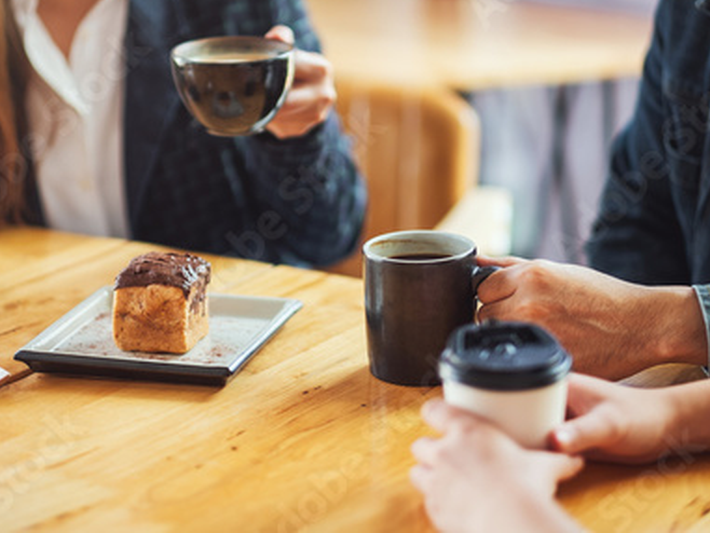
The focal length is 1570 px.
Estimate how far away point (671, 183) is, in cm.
166.5
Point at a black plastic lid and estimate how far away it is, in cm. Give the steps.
Location: (504, 356)
Endpoints: (442, 356), (569, 358)
Size in the image = sqrt((569 - 442)^2 + (358 - 356)^2) = 127 px
Physical size: about 8.5 cm
Distance = focal length * physical size / size in the image = 1570 * 8.5 / 127 = 105.1 cm
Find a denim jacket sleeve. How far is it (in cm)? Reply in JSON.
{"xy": [643, 181], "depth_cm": 167.9}
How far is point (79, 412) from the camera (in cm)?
122.5
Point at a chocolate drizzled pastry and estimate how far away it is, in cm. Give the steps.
Location: (161, 302)
Endpoints: (127, 349), (196, 256)
Size in the image = sqrt((196 - 127)^2 + (349 - 256)^2) = 116 px
Physical size: about 9.5 cm
Distance = focal length * physical size / size in the image = 1570 * 9.5 / 116 = 128.6 cm
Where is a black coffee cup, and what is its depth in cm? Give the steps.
Location: (418, 300)
Endpoints: (394, 382), (436, 232)
Size in the image = sqrt((436 - 394)^2 + (382 - 232)^2) = 156 px
Physical size: about 12.3 cm
Distance = focal length * physical size / size in the image = 1570 * 12.3 / 156 = 123.8 cm
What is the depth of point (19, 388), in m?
1.27
